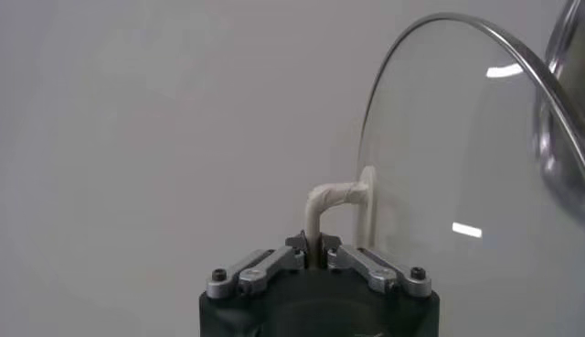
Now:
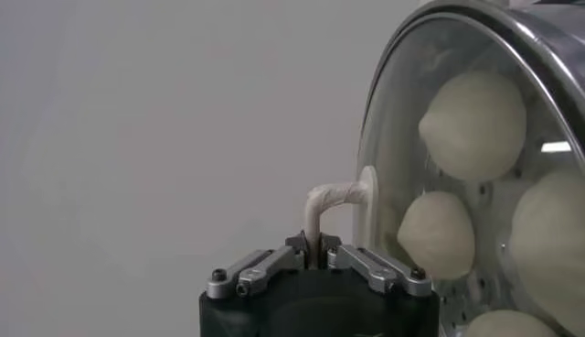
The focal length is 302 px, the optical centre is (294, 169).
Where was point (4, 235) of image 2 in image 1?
[183, 73]
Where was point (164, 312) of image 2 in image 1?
[294, 169]
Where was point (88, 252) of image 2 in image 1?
[243, 100]
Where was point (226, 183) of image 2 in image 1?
[377, 62]
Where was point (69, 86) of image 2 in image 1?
out of view
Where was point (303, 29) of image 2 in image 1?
out of view
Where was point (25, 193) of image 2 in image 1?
[205, 40]
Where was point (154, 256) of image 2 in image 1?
[297, 117]
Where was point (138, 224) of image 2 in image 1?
[290, 84]
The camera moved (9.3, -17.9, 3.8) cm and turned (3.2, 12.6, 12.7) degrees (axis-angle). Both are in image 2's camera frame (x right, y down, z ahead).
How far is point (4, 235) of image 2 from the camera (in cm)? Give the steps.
Match in image 1: (183, 73)
Lens distortion: small
Corrected for the turn = (183, 73) rotated by (-3.2, -12.6, -12.7) degrees = (83, 118)
Parallax in y = 118 − 235 = -117 px
Pixels from centre = 118 − 169 = -51 px
Depth = (focal length × move down − pixels from centre × move ahead) ÷ parallax = (302 × (-17.9) − (-51) × 3.8) ÷ (-117) = (-5405.8 − (-193.8)) ÷ (-117) = -5212 ÷ (-117) = 44.5 cm
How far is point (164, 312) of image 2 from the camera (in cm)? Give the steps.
Match in image 1: (294, 169)
Lens distortion: small
Corrected for the turn = (294, 169) rotated by (-3.2, -12.6, -12.7) degrees = (229, 194)
Parallax in y = 194 − 312 = -118 px
Pixels from centre = 194 − 169 = 25 px
Depth = (focal length × move down − pixels from centre × move ahead) ÷ parallax = (302 × (-17.9) − 25 × 3.8) ÷ (-118) = (-5405.8 − 95) ÷ (-118) = -5500.8 ÷ (-118) = 46.6 cm
